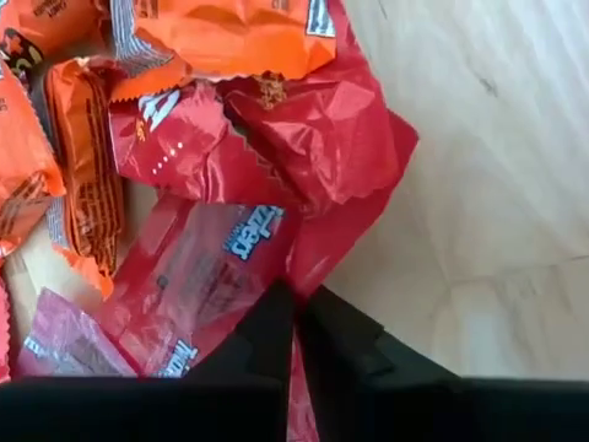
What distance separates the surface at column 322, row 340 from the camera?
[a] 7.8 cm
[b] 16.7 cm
[a]
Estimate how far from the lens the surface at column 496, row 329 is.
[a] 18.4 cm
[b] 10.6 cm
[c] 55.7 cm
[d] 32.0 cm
[b]
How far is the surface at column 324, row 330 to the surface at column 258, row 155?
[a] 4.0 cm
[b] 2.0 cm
[a]
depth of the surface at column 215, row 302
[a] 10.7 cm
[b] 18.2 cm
[a]
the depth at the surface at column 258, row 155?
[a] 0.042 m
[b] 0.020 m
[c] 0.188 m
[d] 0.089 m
[d]
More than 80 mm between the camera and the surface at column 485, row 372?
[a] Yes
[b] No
[a]
